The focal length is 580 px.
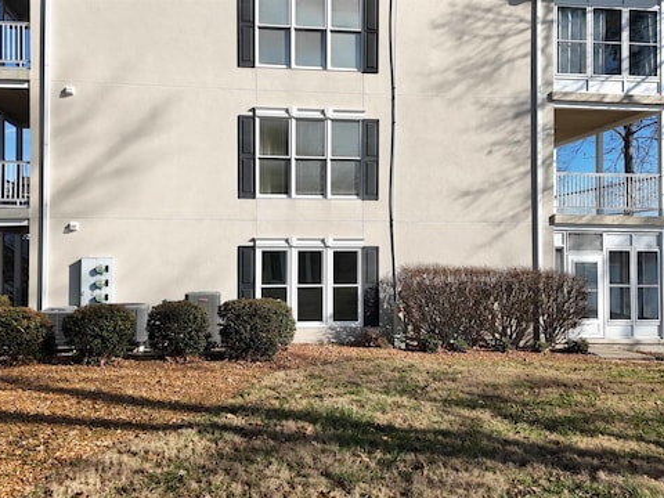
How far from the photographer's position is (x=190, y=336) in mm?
9061

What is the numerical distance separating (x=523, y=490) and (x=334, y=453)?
5.19 ft

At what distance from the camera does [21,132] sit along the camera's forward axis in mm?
14667

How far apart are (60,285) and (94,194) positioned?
1890 mm

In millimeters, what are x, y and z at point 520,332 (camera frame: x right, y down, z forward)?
(3750, 1665, 11573)

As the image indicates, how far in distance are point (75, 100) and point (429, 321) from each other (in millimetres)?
8169

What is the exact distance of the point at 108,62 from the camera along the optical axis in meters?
11.2

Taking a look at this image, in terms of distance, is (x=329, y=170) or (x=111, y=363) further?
(x=329, y=170)

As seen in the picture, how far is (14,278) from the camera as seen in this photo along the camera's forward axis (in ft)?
47.5

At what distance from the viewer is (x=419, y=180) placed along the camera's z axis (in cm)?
1234

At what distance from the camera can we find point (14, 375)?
770cm

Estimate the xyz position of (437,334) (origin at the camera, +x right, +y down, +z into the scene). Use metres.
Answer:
(2.08, 1.67, 11.41)

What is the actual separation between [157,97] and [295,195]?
3370 millimetres

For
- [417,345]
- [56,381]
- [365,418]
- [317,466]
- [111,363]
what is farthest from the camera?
[417,345]

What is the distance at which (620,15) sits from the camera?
520 inches

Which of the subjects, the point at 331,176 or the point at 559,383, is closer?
the point at 559,383

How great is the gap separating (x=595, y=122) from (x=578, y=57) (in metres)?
2.18

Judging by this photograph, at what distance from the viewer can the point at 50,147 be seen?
1102cm

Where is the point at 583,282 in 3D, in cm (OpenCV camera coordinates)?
(506, 68, 1176)

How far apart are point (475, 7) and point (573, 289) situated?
6358 millimetres

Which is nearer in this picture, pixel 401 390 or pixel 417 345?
pixel 401 390

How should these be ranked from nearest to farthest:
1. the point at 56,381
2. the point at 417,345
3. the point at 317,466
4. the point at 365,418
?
the point at 317,466 → the point at 365,418 → the point at 56,381 → the point at 417,345

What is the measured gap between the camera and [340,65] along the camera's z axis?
477 inches
